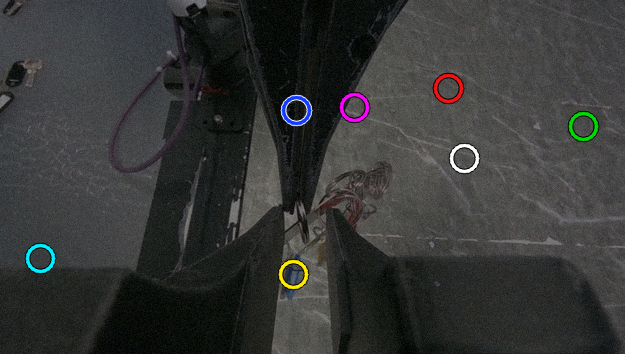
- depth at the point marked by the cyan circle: 16.4 inches
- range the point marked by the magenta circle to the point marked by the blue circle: 15.9 inches
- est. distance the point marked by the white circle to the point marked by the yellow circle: 11.6 inches
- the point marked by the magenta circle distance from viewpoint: 19.8 inches
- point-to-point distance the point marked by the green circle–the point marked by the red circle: 8.4 inches
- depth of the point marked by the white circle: 18.7 inches
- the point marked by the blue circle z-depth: 4.5 inches
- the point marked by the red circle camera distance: 20.3 inches
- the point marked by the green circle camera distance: 19.5 inches
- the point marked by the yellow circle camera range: 16.2 inches
